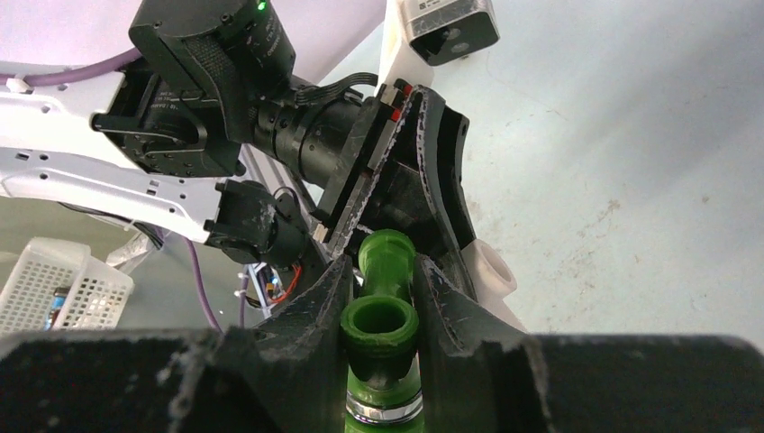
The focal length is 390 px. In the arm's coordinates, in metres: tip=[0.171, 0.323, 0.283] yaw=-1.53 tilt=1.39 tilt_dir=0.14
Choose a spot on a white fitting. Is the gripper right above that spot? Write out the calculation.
White fitting: at (495, 281)
Going straight down, the gripper lands at: (531, 354)
Gap right in the image ≈ 0.024 m, ignoring height (the point only appears left of the landing spot because of the viewpoint)
Gap up in the image ≈ 0.009 m
Image right, in the arm's axes = (cos(yaw), sin(yaw)) = (cos(-1.53), sin(-1.53)) = (0.041, -0.999)
Image up, in the arm's axes = (-sin(yaw), cos(yaw)) = (0.999, 0.041)
Move = gap right × image right + gap up × image up = 0.024 × (0.041, -0.999) + 0.009 × (0.999, 0.041) = (0.010, -0.024) m
New position = tip + move = (0.171, 0.323) + (0.010, -0.024) = (0.181, 0.299) m
Length of the move = √(0.010² + (-0.024)²) = 0.026 m
Lined up (within 0.02 m)? 0.026 ≥ 0.02, so no
